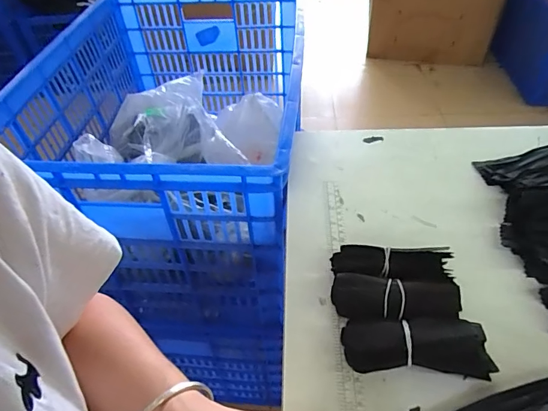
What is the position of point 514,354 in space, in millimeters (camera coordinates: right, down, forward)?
(218, 136, 374)

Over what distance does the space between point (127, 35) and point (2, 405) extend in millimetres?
1078

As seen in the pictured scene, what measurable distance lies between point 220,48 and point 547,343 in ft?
3.28

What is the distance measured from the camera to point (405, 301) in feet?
1.29

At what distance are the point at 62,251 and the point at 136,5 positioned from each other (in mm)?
946

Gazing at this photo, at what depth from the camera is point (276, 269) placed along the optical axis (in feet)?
2.23

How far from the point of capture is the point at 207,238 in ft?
2.12

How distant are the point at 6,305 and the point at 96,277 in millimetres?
116

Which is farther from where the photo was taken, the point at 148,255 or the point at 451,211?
the point at 148,255

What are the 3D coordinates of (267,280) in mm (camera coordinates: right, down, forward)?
(-12, 129, 705)

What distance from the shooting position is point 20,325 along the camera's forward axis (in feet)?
0.76

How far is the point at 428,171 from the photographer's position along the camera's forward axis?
1.808 ft

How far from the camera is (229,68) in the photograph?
3.818ft

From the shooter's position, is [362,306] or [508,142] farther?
[508,142]

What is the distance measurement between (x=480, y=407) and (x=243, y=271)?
16.69 inches

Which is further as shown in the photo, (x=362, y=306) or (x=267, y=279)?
(x=267, y=279)

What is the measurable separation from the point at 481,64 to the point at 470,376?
247.4 centimetres

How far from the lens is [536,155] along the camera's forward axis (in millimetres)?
513

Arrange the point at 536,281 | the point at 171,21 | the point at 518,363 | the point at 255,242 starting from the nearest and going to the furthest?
the point at 518,363
the point at 536,281
the point at 255,242
the point at 171,21

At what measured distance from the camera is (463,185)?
532 millimetres

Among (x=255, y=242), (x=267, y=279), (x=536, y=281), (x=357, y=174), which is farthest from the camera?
(x=267, y=279)

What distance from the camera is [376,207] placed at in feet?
1.70

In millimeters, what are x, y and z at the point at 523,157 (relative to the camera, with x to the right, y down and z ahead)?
(315, -61, 522)
